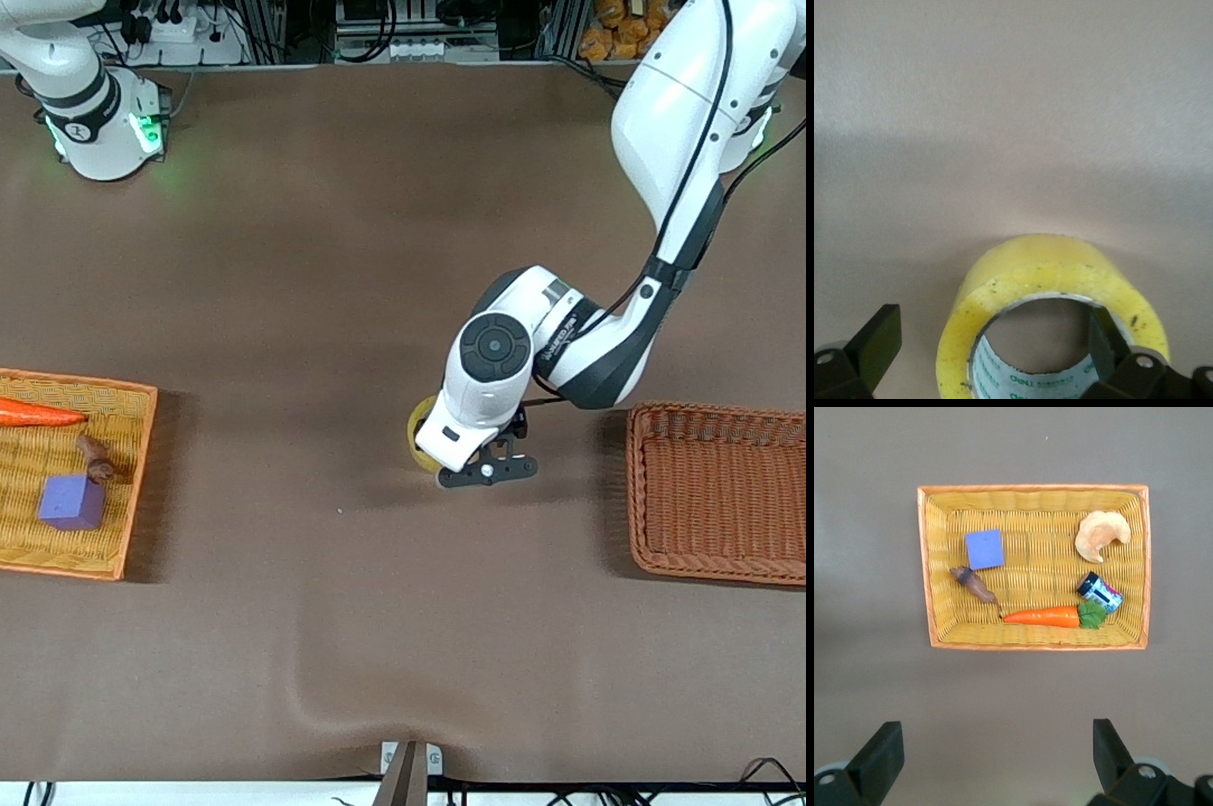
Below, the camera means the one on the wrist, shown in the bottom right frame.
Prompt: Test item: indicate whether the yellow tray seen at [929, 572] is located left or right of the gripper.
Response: left

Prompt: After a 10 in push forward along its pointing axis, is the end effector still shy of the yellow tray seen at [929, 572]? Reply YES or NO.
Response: YES

